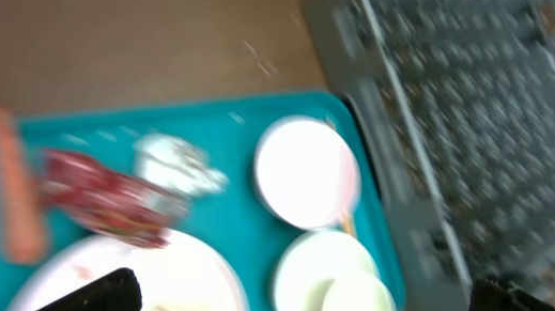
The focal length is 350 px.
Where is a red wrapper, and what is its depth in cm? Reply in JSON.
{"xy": [118, 205], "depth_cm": 30.8}
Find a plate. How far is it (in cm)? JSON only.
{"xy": [191, 288], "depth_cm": 33.1}
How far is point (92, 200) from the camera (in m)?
0.301
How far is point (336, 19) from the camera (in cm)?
44.1
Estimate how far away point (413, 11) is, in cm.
55.1
